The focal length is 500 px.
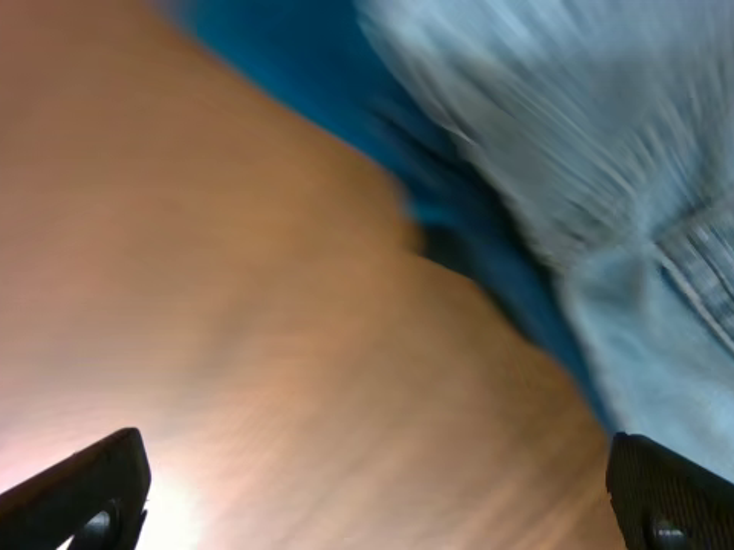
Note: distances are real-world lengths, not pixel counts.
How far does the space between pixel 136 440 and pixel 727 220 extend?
0.149 meters

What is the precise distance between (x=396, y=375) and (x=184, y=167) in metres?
0.125

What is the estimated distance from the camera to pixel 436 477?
216 mm

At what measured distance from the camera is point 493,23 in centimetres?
11.7

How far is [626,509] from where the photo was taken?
8.7 cm

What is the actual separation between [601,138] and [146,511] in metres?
0.229

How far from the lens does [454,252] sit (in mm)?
208

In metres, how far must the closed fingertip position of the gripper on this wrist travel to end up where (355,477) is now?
0.134

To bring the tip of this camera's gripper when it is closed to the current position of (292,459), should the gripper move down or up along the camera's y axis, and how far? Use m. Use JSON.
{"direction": "down", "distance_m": 0.045}

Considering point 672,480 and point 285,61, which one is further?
point 285,61

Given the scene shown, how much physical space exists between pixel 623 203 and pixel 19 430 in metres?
0.250

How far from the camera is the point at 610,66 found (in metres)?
0.117

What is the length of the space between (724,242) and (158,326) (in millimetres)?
205

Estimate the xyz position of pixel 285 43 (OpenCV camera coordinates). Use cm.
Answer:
(-3.0, -8.7, 18.6)

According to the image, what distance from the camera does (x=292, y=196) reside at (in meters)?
0.209

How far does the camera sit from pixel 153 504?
0.219 metres

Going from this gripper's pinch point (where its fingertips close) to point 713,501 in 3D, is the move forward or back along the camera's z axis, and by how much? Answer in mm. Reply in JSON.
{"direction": "back", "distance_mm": 30}

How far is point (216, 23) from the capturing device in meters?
0.195

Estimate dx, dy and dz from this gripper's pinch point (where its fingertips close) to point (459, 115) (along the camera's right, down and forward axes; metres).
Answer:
(0.020, -0.077, 0.034)

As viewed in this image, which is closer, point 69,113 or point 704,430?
point 704,430

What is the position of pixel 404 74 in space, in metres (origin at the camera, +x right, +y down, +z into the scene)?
(0.010, -0.054, 0.132)

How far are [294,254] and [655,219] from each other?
0.445ft

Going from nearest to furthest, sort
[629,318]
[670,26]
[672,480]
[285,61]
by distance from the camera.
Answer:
[672,480] → [670,26] → [629,318] → [285,61]

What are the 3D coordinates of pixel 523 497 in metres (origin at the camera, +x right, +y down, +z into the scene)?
(0.070, 0.098, 0.216)

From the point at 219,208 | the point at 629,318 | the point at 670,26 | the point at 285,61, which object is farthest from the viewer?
the point at 219,208

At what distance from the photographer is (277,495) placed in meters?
0.218

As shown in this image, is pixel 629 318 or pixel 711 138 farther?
pixel 629 318
